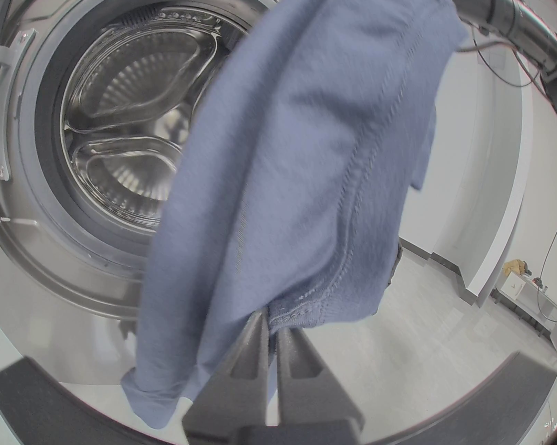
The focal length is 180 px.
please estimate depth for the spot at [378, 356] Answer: 48 cm.
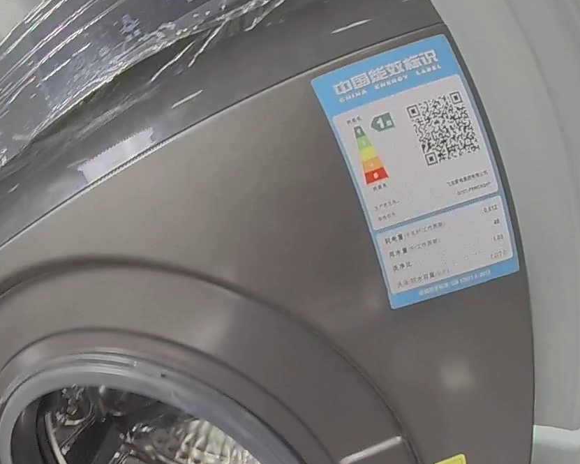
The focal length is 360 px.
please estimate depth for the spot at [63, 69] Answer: 17 cm.
